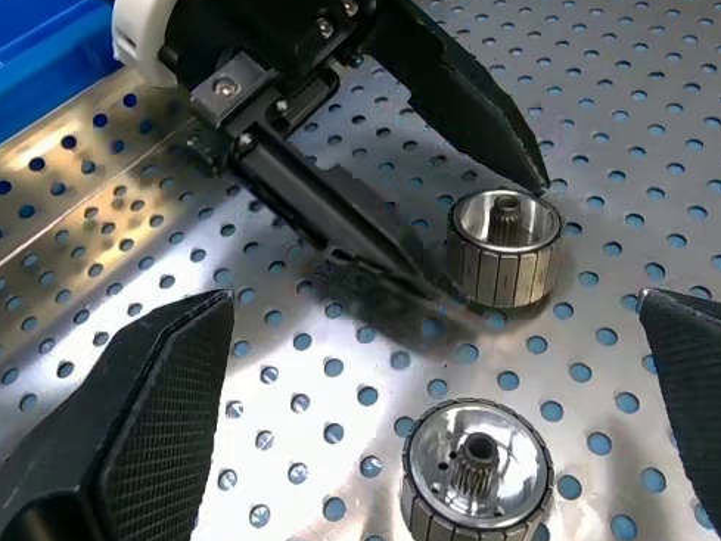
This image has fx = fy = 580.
- What is the distance between the spot at pixel (182,264) and the roller @ (478,484), measured point to point? Reply in plain English.
- They're about 14.3 cm apart.
- From where the camera stands, is the spot at pixel (254,263) or the roller @ (478,484) closer? Reply in plain English.
- It looks like the roller @ (478,484) is nearer.
- Please identify which of the spot at pixel (254,419) and the spot at pixel (216,243) is nearest the camera. Reply in plain English.
- Closer: the spot at pixel (254,419)
- Can you tell how far the spot at pixel (611,295) is from the camera? Reply in plain English.
- The camera is 19.1 cm from the spot at pixel (611,295).
